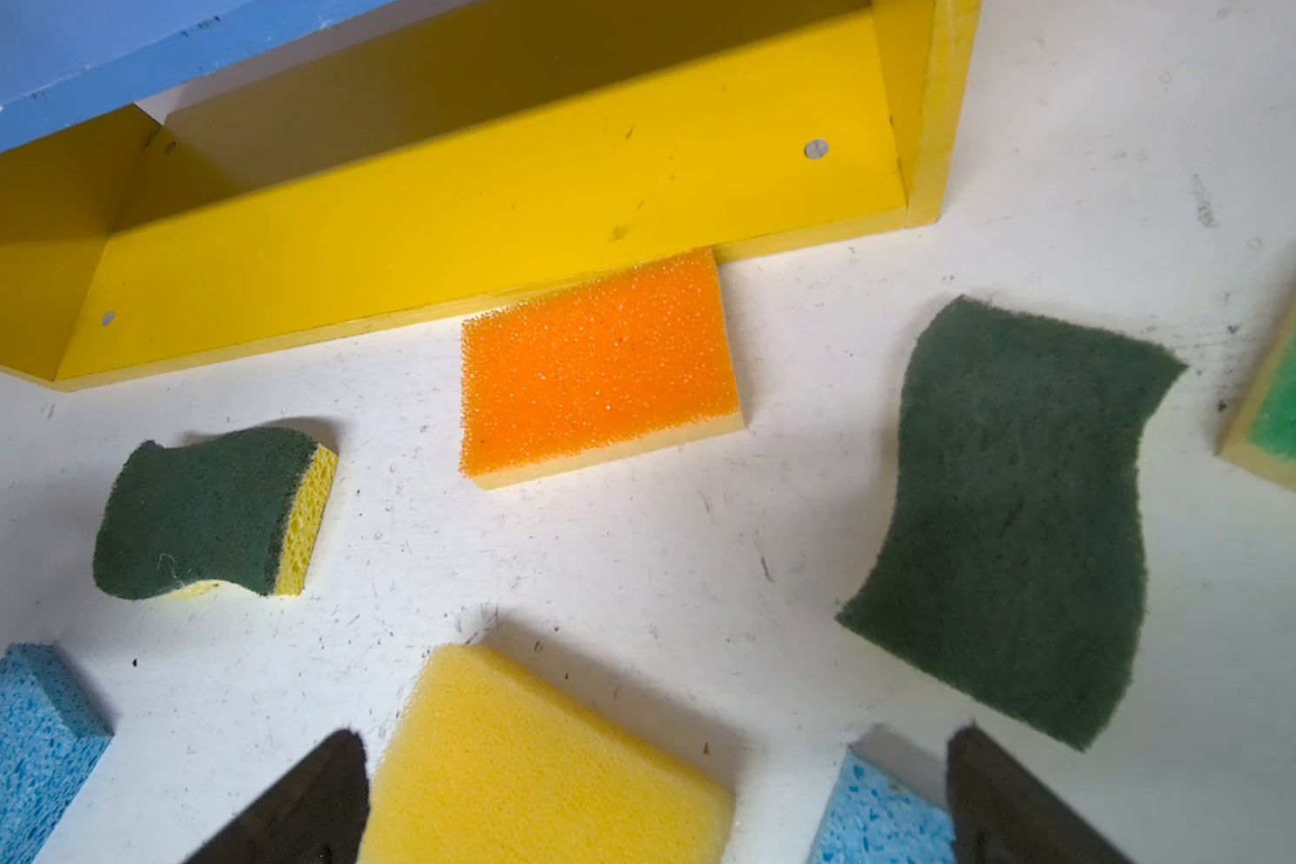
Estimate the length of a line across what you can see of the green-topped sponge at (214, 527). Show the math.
Physical size ≈ 6.6 cm
Opposite edges: (213, 440), (216, 582)
Size in pixels = √((216 - 213)² + (582 - 440)²) = 142 px
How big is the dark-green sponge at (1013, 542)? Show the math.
Physical size ≈ 10.9 cm
Opposite edges: (971, 695), (1073, 325)
Size in pixels = √((1073 - 971)² + (695 - 325)²) = 384 px
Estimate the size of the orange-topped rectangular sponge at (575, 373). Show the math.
Physical size ≈ 11.3 cm
Opposite edges: (463, 401), (726, 338)
Size in pixels = √((726 - 463)² + (401 - 338)²) = 270 px
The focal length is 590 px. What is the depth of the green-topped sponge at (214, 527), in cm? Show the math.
Distance = focal length · physical size / size in pixels = 590 · 6.6 / 142 = 27.4 cm
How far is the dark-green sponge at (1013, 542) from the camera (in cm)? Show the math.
Distance = focal length · physical size / size in pixels = 590 · 10.9 / 384 = 16.7 cm
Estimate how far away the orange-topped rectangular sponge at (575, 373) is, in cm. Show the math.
Distance = focal length · physical size / size in pixels = 590 · 11.3 / 270 = 24.7 cm
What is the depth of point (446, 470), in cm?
26.4
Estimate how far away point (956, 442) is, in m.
0.180
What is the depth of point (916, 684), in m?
0.182
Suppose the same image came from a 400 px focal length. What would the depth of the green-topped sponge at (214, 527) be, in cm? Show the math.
Distance = focal length · physical size / size in pixels = 400 · 6.6 / 142 = 18.6 cm
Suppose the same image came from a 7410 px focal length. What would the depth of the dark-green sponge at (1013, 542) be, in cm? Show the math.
Distance = focal length · physical size / size in pixels = 7410 · 10.9 / 384 = 210.3 cm
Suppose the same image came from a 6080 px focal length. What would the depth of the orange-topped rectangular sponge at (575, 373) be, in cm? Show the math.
Distance = focal length · physical size / size in pixels = 6080 · 11.3 / 270 = 254.5 cm
